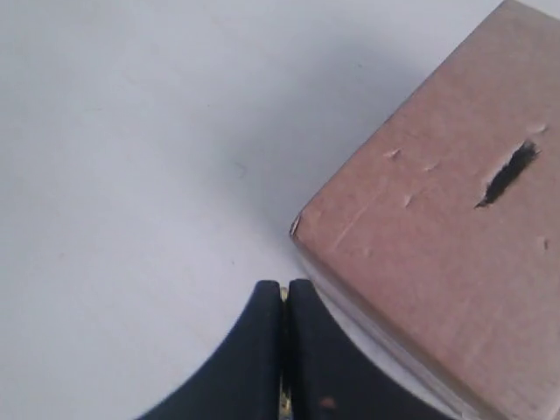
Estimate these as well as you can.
Prompt: Estimate the distance from the camera to the box @ (455,263). Report lengths in millimetres.
Response: 195 millimeters

Prompt: Estimate the distance from the camera to the surface at (254,402). Report lengths in millimetres.
Response: 64 millimeters

Prompt: Estimate the distance from the camera to the surface at (141,309). Report lengths in millimetres.
Response: 334 millimeters

Prompt: Estimate the distance from the camera to the surface at (373,123). Report lengths in millimetres.
Response: 365 millimeters

